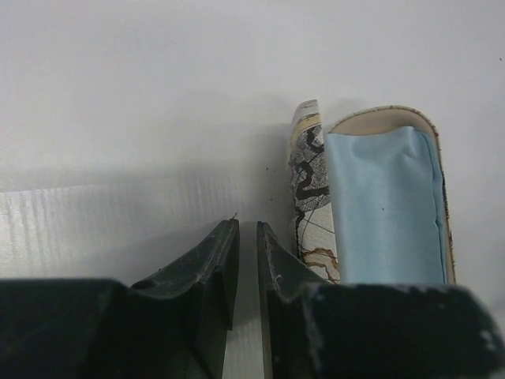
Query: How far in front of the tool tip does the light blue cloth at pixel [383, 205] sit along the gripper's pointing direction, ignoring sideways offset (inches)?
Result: The axial distance from the jaws to the light blue cloth at pixel [383, 205] is 0.7 inches.
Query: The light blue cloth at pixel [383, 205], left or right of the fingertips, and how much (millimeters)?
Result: The horizontal offset in the image from the tool tip to the light blue cloth at pixel [383, 205] is 72 millimeters right.
